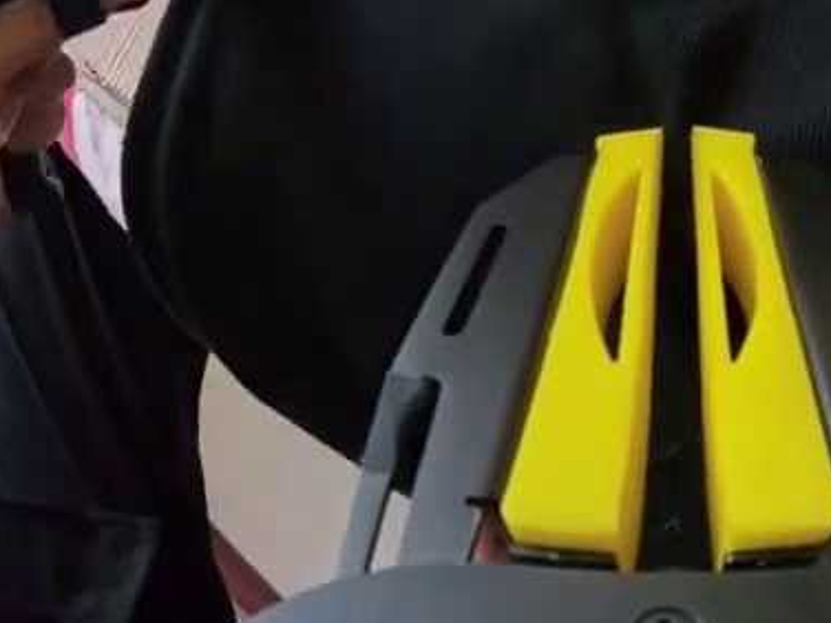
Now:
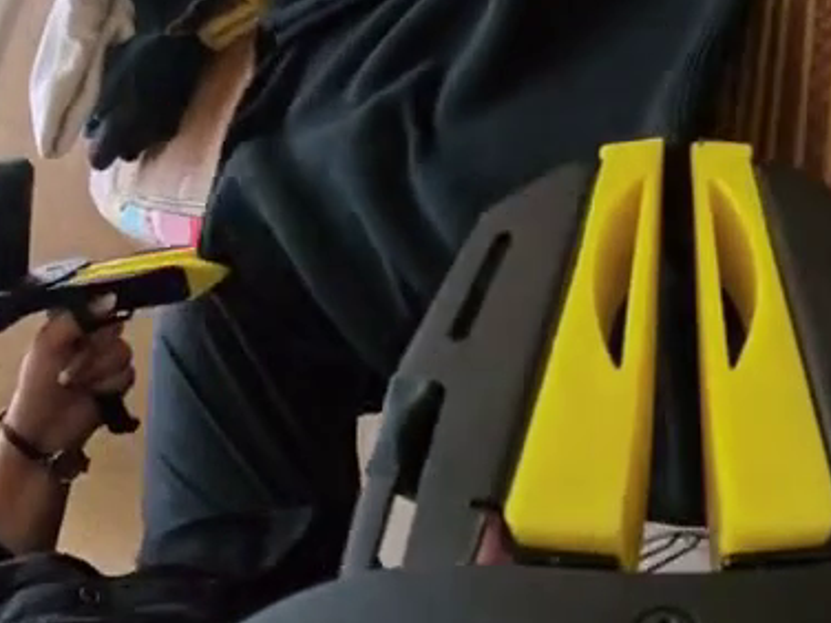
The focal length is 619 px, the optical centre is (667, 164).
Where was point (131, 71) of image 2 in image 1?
out of view
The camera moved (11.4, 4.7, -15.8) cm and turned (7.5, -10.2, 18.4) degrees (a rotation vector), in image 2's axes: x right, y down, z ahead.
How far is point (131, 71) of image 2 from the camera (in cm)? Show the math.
In image 1: out of view, so can't triangulate
Estimated depth ~ 62.1 cm
